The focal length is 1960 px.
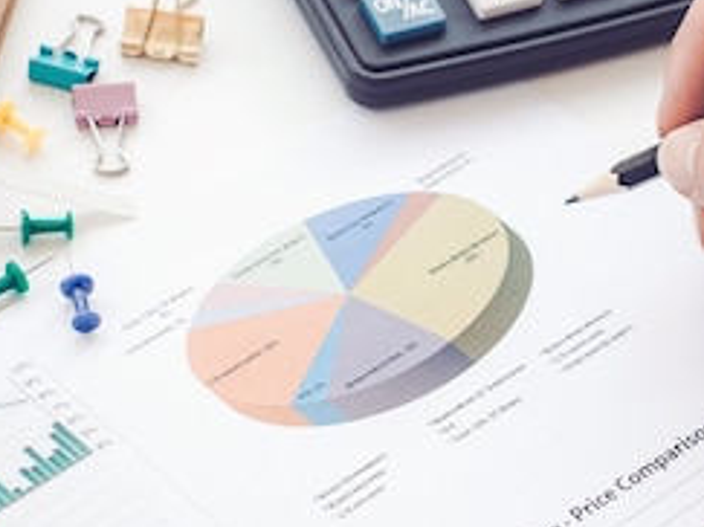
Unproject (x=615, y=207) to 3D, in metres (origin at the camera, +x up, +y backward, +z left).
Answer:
(0.02, -0.64, -0.09)

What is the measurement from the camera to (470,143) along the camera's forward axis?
65cm

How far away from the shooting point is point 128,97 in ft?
2.14

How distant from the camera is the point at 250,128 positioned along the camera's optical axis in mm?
657

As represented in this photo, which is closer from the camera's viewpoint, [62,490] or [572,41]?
[62,490]

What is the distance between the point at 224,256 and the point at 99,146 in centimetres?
6

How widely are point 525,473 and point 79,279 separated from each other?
15 centimetres

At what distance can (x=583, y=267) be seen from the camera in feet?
2.04

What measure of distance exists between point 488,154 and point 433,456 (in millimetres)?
123

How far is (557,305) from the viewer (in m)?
0.61

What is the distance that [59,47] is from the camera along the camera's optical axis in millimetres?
670

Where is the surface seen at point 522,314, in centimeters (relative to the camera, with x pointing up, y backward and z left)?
(-2, -61, -5)

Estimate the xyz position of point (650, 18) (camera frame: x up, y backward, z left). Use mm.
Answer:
(84, -670, -103)

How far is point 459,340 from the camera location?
60 cm

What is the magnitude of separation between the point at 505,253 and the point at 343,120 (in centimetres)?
8

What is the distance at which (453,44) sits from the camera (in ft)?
2.13

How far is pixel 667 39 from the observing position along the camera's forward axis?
683 millimetres

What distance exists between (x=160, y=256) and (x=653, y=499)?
172mm

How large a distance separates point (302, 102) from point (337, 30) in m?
0.03

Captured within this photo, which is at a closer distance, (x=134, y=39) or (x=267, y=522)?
(x=267, y=522)
